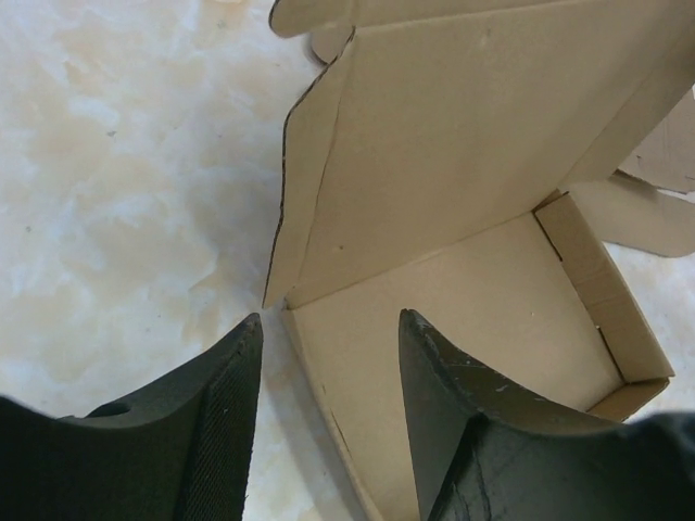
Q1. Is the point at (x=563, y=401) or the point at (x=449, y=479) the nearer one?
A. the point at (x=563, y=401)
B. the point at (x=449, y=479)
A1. B.

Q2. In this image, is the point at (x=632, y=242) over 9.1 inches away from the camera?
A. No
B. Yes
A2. B.

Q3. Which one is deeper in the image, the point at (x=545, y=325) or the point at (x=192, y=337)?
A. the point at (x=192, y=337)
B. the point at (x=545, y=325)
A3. B.

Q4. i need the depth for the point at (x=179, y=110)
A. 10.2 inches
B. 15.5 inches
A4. A.

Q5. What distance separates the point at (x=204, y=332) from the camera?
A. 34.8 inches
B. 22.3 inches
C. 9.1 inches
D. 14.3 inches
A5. C.

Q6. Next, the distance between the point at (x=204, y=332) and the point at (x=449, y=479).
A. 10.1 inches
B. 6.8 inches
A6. B.

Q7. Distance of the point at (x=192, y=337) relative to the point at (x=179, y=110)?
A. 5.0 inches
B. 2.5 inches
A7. A.

